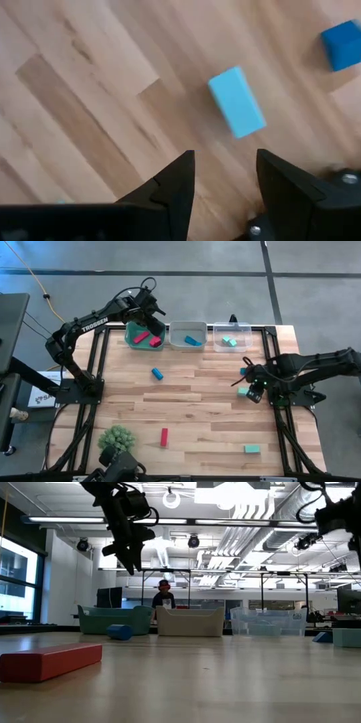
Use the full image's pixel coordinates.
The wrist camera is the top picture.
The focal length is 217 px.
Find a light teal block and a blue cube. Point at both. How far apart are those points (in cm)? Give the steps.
Light teal block: at (236, 101), depth ~ 19.7 cm
Blue cube: at (345, 44), depth ~ 19.2 cm
Gap in the image plane ~ 10.9 cm
Depth gap = 19.7 - 19.2 = 0.5 cm
Total distance = sqrt(gap in the image plane**2 + depth gap**2) = sqrt(10.9**2 + 0.5**2) = 10.9 cm
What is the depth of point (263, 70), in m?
0.22
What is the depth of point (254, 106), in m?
0.20
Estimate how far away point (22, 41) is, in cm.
23.3
